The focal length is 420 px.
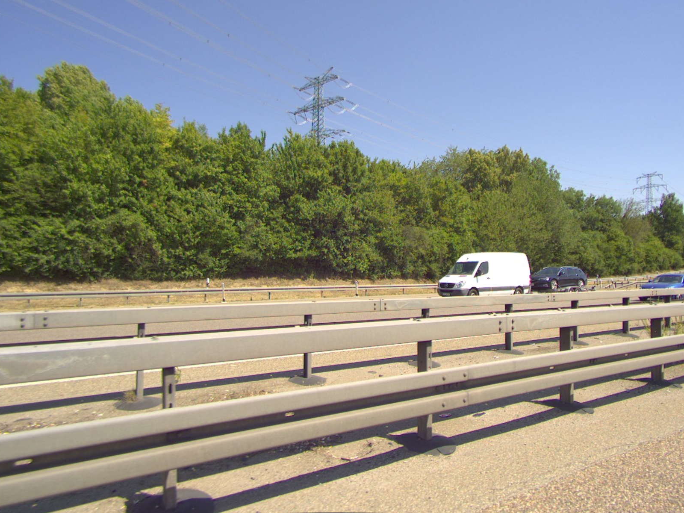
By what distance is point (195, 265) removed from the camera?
1102 inches

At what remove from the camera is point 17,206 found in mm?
22985

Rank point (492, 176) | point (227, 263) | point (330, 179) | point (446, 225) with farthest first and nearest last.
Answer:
point (492, 176) → point (446, 225) → point (330, 179) → point (227, 263)

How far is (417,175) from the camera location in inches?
1826

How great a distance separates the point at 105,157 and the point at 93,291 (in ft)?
27.2

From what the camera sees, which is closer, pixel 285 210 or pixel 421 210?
pixel 285 210

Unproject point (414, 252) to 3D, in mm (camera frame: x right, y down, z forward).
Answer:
(7157, -327, 41528)

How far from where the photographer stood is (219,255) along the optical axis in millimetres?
29145

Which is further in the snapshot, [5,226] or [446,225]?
[446,225]

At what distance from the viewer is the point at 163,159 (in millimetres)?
28537

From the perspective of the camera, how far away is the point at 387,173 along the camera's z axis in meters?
46.1

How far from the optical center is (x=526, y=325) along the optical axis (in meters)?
4.10

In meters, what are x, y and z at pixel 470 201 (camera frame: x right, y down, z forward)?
(17.43, -7.12, 57.23)

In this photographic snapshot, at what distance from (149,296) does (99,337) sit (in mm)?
16450

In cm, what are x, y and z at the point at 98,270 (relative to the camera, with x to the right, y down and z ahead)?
(-1427, 79, 2463)

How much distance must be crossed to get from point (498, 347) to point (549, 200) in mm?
53589

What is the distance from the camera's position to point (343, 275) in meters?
35.7

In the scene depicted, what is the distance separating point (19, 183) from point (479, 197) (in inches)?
1843

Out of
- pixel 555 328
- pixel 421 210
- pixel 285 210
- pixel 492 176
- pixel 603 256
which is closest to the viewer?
pixel 555 328

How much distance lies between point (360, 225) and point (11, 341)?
31.8m

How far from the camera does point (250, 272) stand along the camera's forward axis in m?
30.6

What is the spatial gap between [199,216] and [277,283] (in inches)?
277
